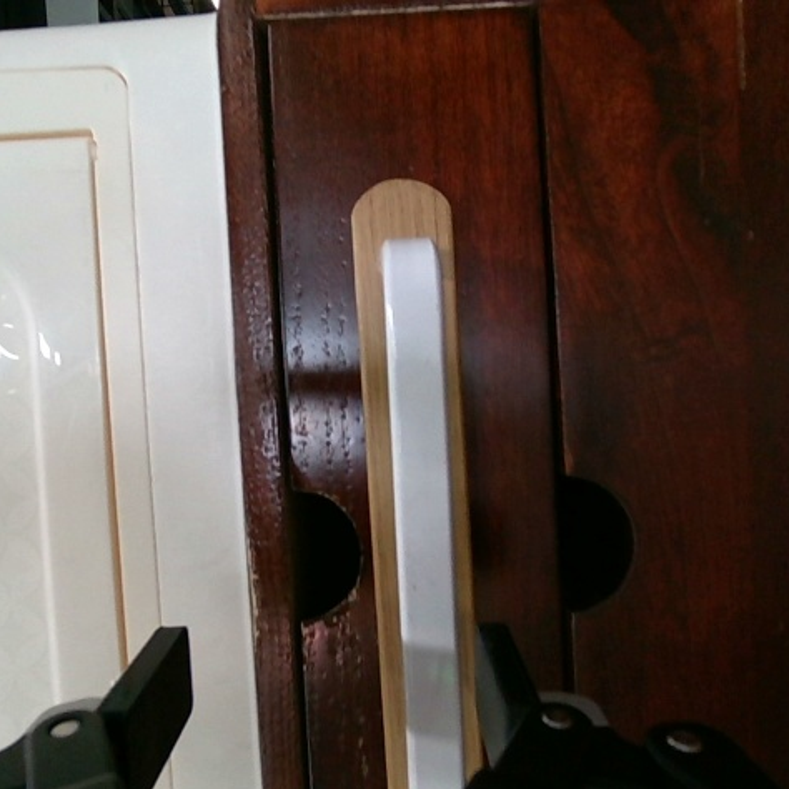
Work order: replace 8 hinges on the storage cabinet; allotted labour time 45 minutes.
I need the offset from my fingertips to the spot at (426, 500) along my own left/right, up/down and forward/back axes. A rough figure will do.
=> Right 3cm, up 3cm, forward 0cm.
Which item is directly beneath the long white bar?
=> A light wood-coloured strip with a rounded end is directly beneath the long white bar.
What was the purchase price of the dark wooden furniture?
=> The purchase price of the dark wooden furniture cannot be determined from the photo.
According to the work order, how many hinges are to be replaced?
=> The work order states that 8 hinges are to be replaced.
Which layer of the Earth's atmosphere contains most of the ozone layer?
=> The stratosphere.
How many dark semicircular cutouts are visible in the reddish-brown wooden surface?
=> There are two dark semicircular cutouts visible.
